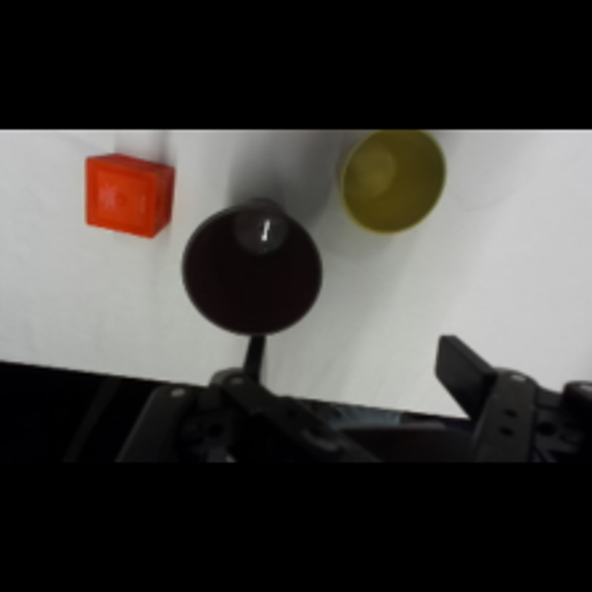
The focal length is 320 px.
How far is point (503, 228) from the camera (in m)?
0.343
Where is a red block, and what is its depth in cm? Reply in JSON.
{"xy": [125, 194], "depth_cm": 26.6}
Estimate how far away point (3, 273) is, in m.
0.342
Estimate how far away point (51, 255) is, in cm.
33.6
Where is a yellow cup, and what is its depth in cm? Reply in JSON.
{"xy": [392, 181], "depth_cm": 31.4}
